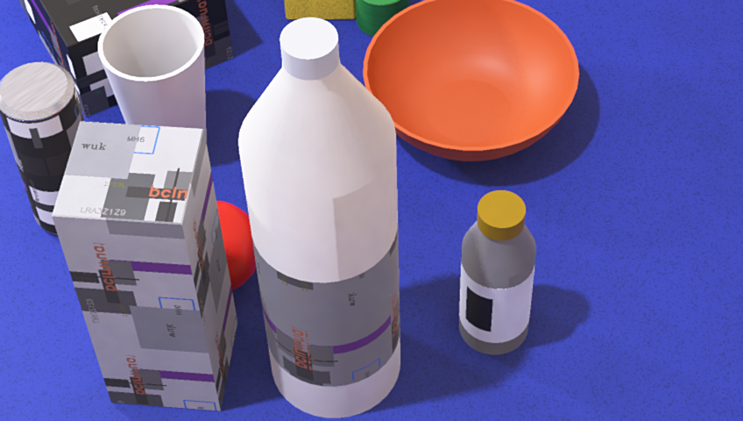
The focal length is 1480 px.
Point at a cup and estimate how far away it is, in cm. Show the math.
Pixel: (154, 54)
Opposite edges: (107, 75), (204, 73)
Span in the image = √((204 − 107)² + (75 − 73)²) = 97 px
Physical span ≈ 6.8 cm
Distance from the camera = focal length × physical span / span in the image = 1480 × 6.8 / 97 = 103.8 cm
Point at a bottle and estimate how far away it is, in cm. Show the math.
Pixel: (324, 227)
Opposite edges: (250, 220), (397, 215)
Span in the image = √((397 − 250)² + (220 − 215)²) = 147 px
Physical span ≈ 8.5 cm
Distance from the camera = focal length × physical span / span in the image = 1480 × 8.5 / 147 = 85.6 cm
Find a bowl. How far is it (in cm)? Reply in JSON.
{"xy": [471, 76], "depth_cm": 116.4}
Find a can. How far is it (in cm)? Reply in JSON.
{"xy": [40, 131], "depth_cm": 98.8}
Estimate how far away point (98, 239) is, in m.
0.847
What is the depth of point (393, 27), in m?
1.141
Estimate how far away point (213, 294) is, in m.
0.934
